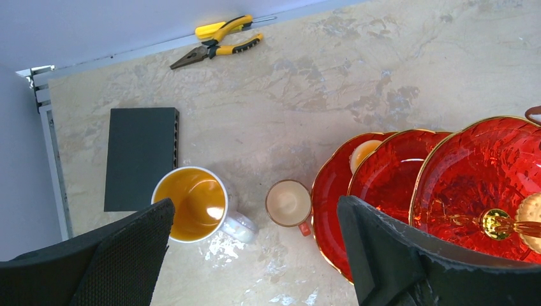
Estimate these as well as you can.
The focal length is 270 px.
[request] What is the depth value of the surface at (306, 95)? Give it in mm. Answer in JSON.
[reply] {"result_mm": 461}
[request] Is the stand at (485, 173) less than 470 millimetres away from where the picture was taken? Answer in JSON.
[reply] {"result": true}
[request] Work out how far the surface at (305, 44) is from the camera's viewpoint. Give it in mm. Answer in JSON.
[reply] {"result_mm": 475}
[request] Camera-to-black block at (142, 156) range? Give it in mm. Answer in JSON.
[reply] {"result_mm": 414}
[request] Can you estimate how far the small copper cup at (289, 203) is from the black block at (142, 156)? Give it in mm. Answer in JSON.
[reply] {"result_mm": 232}
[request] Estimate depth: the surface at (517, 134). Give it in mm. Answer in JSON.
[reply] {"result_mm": 205}
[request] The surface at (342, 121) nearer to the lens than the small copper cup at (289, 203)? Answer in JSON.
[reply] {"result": false}
